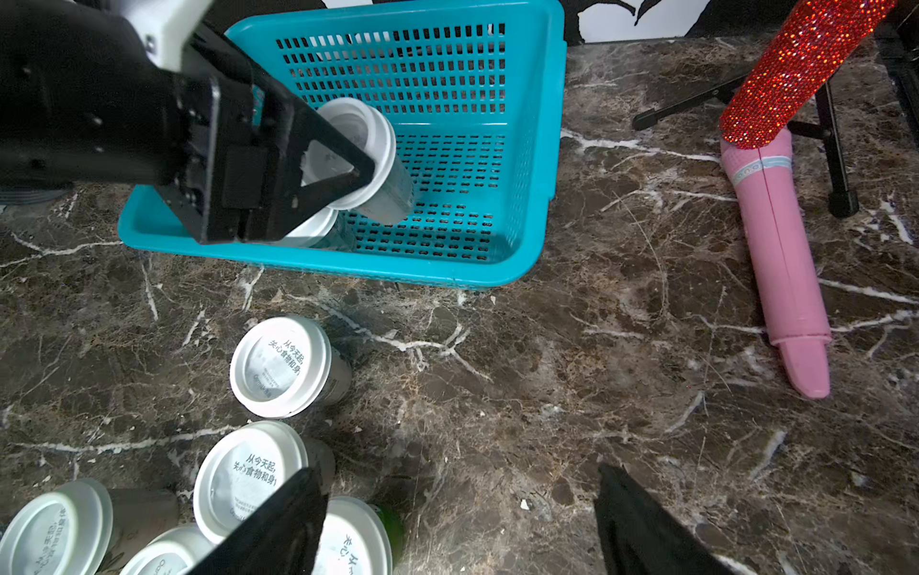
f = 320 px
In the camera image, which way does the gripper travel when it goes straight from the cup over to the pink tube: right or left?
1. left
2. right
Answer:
2. right
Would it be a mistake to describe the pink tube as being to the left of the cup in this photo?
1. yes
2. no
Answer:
1. yes
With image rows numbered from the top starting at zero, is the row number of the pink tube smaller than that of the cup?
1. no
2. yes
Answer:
2. yes
